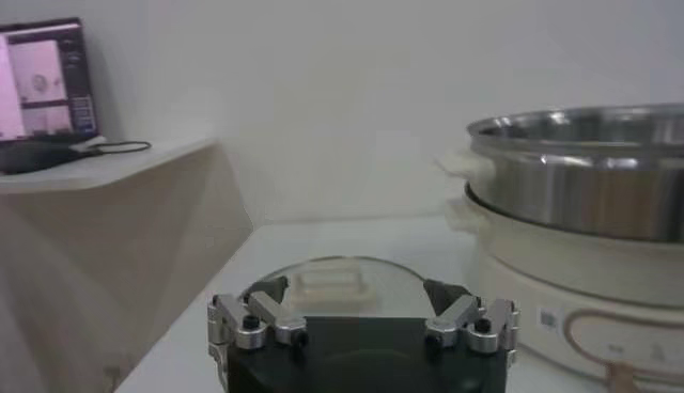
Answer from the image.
Query: Measure point 506,249 to the cover at 332,281, straight line.
[a] 205.8 centimetres
[b] 95.0 centimetres
[c] 43.8 centimetres
[d] 20.2 centimetres
Result: d
Query: Quick one: depth of the cover at 332,281?
[a] 11.8 centimetres
[b] 22.7 centimetres
[c] 43.7 centimetres
Result: c
Query: Can you estimate how far point 438,24 is from point 356,300?
[a] 52.2 centimetres
[b] 110.0 centimetres
[c] 11.7 centimetres
[d] 24.8 centimetres
Result: a
